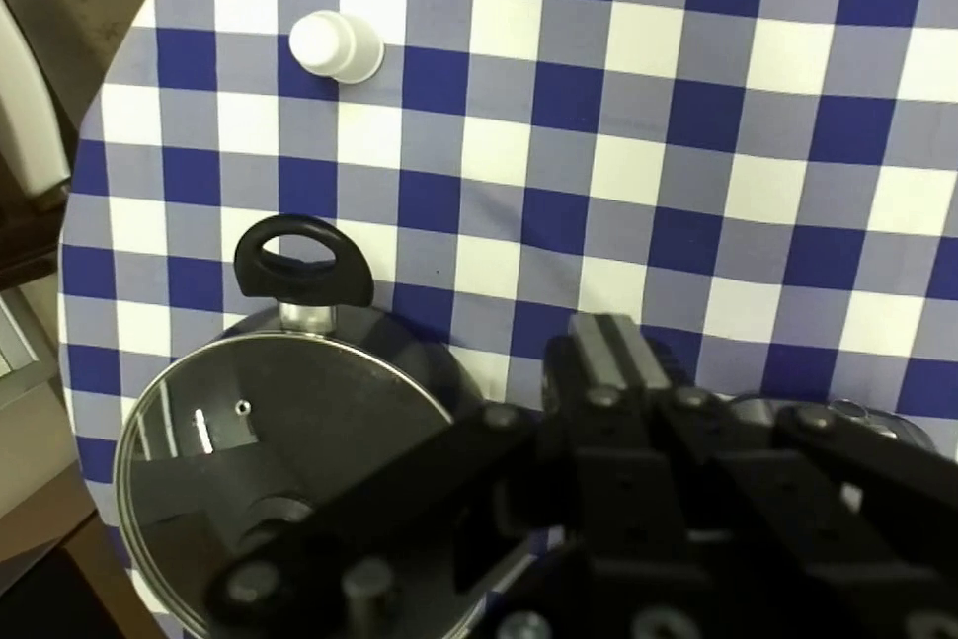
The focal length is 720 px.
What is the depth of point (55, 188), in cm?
92.3
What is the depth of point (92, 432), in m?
0.617
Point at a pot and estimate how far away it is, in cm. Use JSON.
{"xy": [305, 398], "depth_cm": 43.7}
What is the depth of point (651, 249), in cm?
49.0
